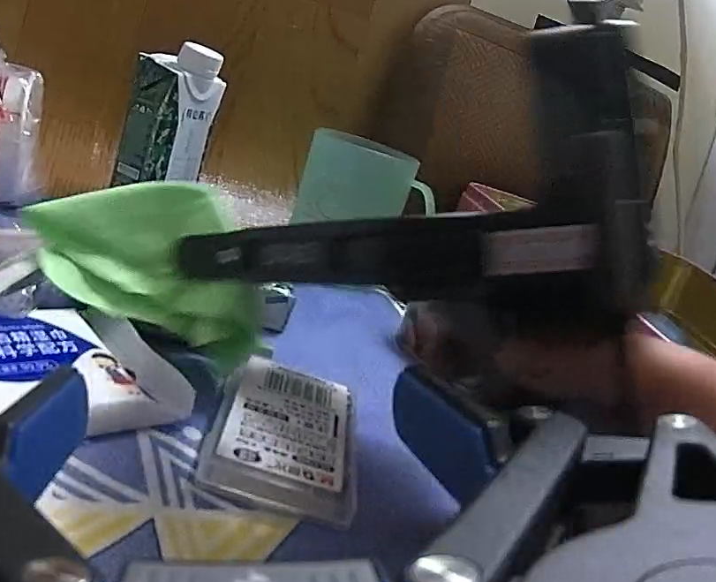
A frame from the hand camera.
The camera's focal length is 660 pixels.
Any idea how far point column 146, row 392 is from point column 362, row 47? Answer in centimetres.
about 37.6 centimeters
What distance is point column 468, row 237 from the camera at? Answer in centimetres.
about 20.4 centimeters
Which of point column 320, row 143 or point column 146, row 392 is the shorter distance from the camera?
point column 146, row 392
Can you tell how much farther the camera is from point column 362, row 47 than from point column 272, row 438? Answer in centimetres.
about 28.3 centimeters
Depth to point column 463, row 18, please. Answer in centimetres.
about 52.1 centimeters
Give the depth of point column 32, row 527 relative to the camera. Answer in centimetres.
about 6.4 centimeters
